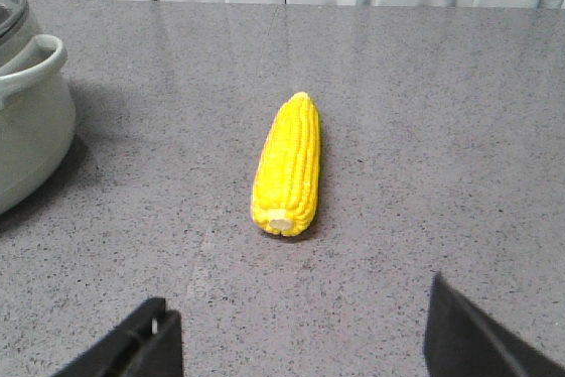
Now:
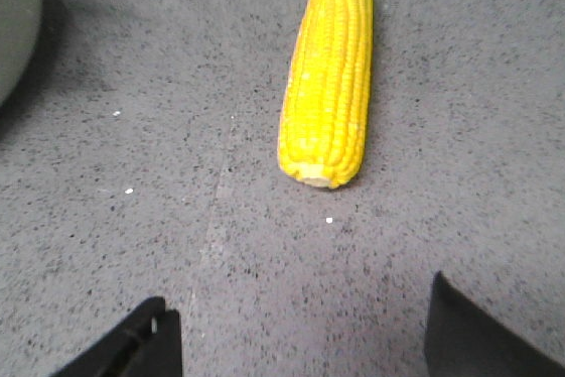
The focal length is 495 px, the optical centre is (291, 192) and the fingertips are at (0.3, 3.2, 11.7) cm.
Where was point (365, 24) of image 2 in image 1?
[313, 130]
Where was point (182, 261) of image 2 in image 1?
[171, 294]
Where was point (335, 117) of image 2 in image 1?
[293, 177]
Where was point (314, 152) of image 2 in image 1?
[278, 198]
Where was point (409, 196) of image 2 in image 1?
[354, 243]
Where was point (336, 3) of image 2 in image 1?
[293, 117]
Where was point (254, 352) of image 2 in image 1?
[229, 356]
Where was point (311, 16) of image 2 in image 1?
[275, 126]
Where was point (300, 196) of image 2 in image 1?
[269, 246]
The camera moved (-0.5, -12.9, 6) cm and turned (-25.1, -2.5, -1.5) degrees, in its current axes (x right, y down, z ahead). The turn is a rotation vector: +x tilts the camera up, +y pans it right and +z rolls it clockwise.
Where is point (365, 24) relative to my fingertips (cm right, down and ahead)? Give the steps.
In image 1: (313, 130)
Lens distortion: small
With the camera's turn undone = (313, 130) rotated by (25.1, 2.5, 1.5) degrees = (346, -120)
Parallax in y = -120 − 24 = -144 px
Pixels from centre = -120 − 192 = -312 px
Depth = (focal length × move down − pixels from centre × move ahead) / parallax = (495 × (-12.9) − (-312) × 6) / (-144) = (-6385.5 − (-1872)) / (-144) = -4513.5 / (-144) = 31.3 cm
Right of the camera = (x − centre x) × depth / focal length = (365 − 291) × 31.3 / 495 = 4.7 cm
Down from the camera = (y − centre y) × depth / focal length = (24 − 192) × 31.3 / 495 = -10.6 cm
From the fingertips = (right, down, depth) − fingertips = (4.7, -10.6, 31.3) − (0.3, 3.2, 11.7) = (4.4, -13.8, 19.6) cm
Between the fingers? no
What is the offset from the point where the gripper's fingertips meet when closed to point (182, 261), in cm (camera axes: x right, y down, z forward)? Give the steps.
In image 1: (171, 294)
Lens distortion: small
With the camera's turn undone = (171, 294) rotated by (25.1, 2.5, 1.5) degrees = (193, 71)
Parallax in y = 71 − 261 = -190 px
Pixels from centre = 71 − 192 = -121 px
Depth = (focal length × move down − pixels from centre × move ahead) / parallax = (495 × (-12.9) − (-121) × 6) / (-190) = (-6385.5 − (-726)) / (-190) = -5659.5 / (-190) = 29.8 cm
Right of the camera = (x − centre x) × depth / focal length = (182 − 291) × 29.8 / 495 = -6.6 cm
Down from the camera = (y − centre y) × depth / focal length = (261 − 192) × 29.8 / 495 = 4.2 cm
From the fingertips = (right, down, depth) − fingertips = (-6.6, 4.2, 29.8) − (0.3, 3.2, 11.7) = (-6.9, 1.0, 18.1) cm
Between the fingers? no
